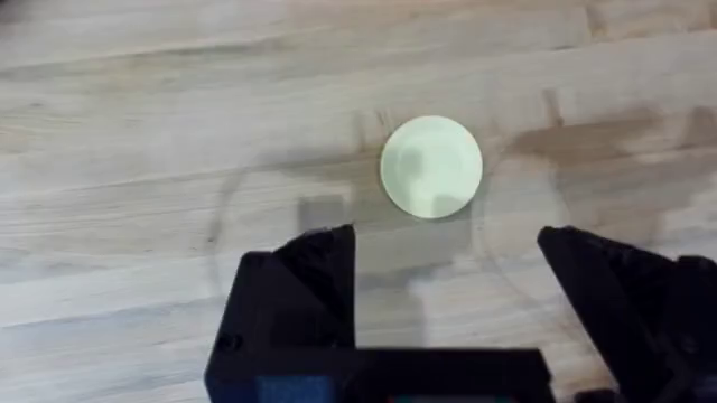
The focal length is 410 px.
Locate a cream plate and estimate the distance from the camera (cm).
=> x=431, y=166, 46.3 centimetres
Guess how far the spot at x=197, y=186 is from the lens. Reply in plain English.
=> Somewhere near 45.2 centimetres.
